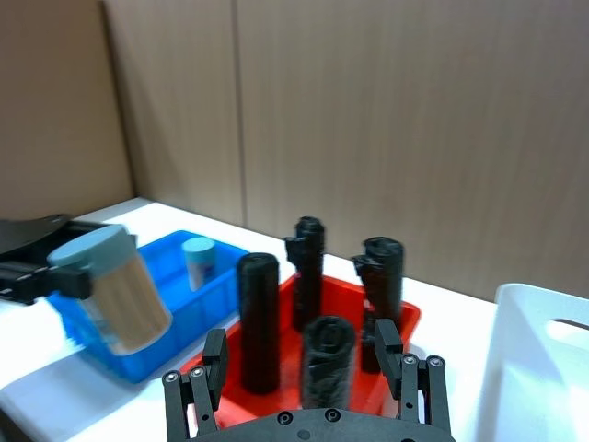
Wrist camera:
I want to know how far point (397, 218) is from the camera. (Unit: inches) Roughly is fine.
24 inches

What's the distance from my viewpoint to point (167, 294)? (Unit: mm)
583 millimeters

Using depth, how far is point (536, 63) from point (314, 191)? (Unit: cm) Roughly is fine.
38 centimeters

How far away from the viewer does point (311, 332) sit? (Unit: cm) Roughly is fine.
27 centimeters

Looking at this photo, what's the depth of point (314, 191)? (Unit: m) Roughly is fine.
0.69 meters

